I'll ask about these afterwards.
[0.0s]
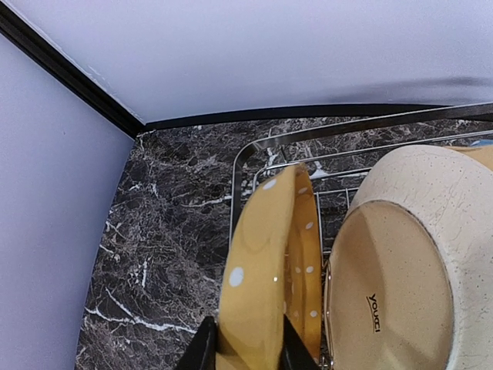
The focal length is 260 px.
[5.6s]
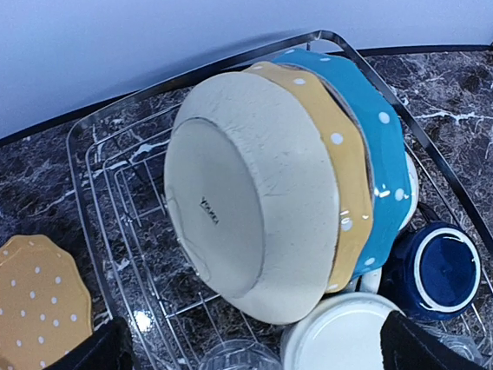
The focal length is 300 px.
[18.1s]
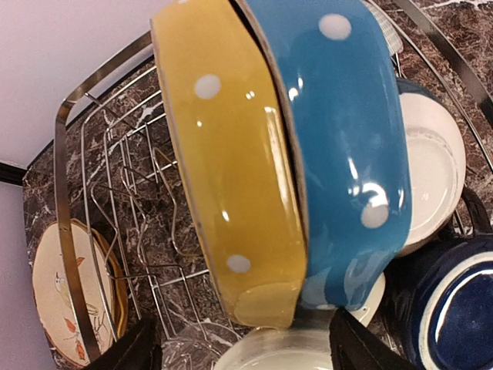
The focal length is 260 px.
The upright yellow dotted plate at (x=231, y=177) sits six centimetres from the camera.
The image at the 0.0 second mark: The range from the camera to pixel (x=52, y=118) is thirty-seven centimetres.
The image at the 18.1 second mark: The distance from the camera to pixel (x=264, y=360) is eleven centimetres.
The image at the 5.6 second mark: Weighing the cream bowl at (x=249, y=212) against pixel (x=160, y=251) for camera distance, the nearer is the cream bowl at (x=249, y=212).
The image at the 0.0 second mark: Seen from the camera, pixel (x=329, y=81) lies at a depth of thirty-one centimetres.
